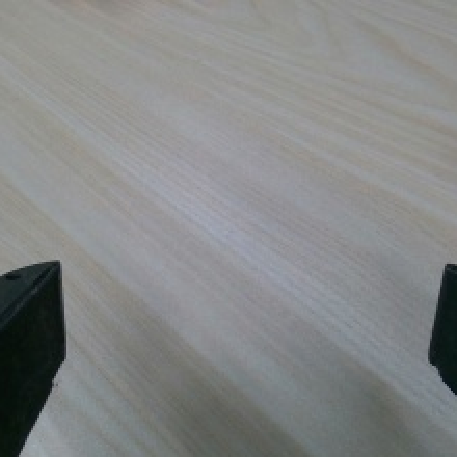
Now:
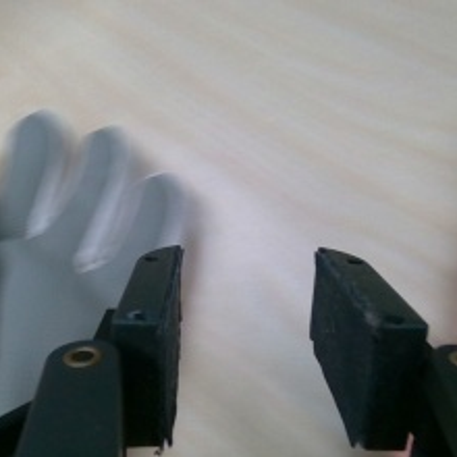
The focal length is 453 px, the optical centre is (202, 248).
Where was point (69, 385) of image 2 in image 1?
on the gripper
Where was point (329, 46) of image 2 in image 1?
out of view
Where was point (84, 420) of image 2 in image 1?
on the gripper
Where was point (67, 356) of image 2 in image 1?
on the gripper
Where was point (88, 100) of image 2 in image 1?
out of view
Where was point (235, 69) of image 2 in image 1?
out of view
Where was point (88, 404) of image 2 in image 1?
on the gripper
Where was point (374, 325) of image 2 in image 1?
on the gripper
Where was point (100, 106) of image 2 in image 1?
out of view
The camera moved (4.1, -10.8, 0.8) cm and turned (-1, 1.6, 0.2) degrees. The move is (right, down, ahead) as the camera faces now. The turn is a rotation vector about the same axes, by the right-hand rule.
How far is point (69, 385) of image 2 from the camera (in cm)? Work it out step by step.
Same point in image 1: it moves with the camera, so can't triangulate
Depth ≈ 6.2 cm
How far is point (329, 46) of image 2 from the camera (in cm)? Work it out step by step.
Same point in image 1: out of view, so can't triangulate
Depth ≈ 23.9 cm
